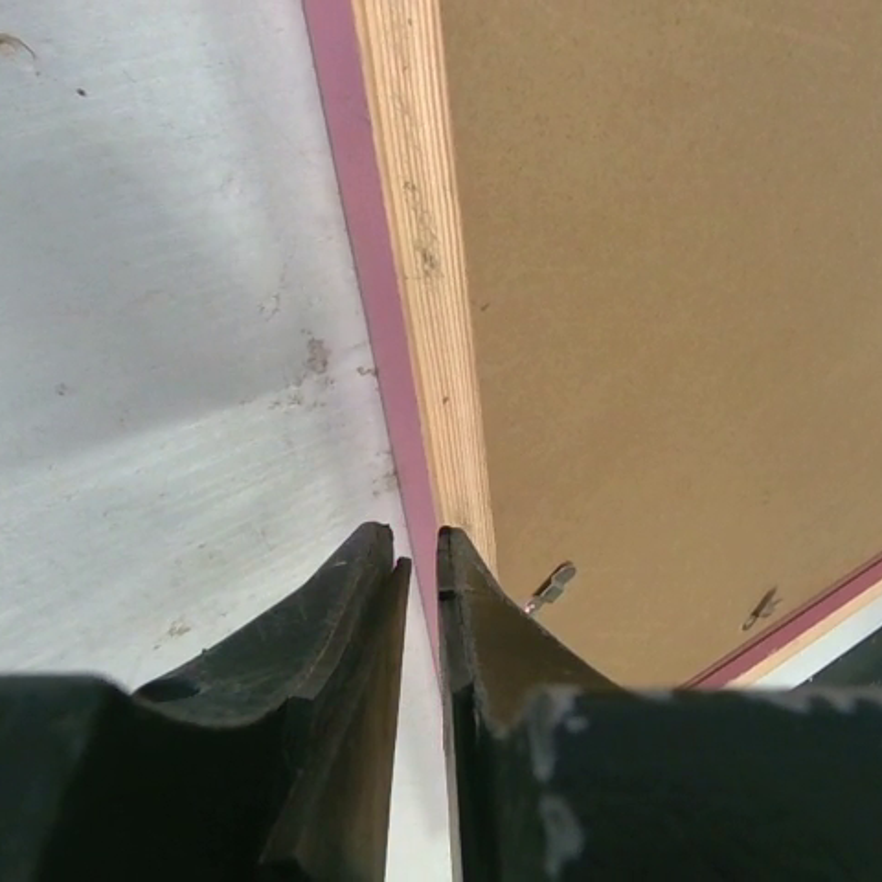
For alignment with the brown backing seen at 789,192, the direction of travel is right.
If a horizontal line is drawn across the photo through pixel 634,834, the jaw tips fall above it.
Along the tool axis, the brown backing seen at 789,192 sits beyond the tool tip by 10.6 centimetres.
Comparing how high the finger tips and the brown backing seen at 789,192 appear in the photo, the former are lower.
